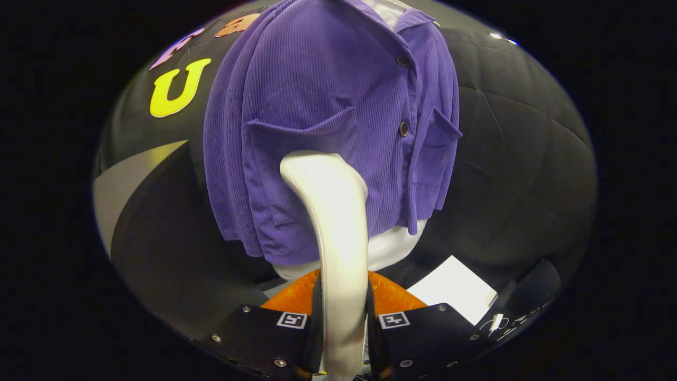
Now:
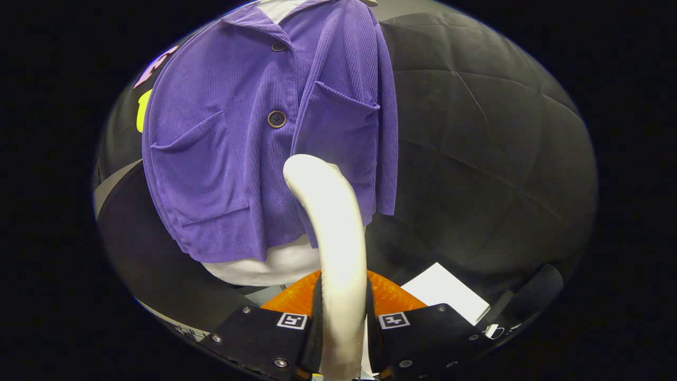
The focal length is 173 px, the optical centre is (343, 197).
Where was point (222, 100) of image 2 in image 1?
[355, 96]
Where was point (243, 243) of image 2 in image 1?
hidden
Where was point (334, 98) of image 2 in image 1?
[442, 123]
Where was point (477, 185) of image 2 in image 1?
[490, 190]
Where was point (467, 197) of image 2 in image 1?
[481, 200]
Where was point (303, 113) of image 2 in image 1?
[425, 130]
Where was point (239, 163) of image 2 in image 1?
[365, 161]
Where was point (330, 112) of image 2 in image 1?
[435, 132]
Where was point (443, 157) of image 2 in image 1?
[463, 165]
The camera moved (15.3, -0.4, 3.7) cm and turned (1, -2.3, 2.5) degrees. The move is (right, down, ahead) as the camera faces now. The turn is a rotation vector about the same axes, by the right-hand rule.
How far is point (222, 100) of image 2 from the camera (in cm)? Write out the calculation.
Same point in image 1: (355, 96)
Lens distortion: too large to triangulate
Depth ≈ 13.0 cm
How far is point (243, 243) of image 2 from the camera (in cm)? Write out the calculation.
Same point in image 1: hidden, so can't triangulate
Depth ≈ 20.6 cm
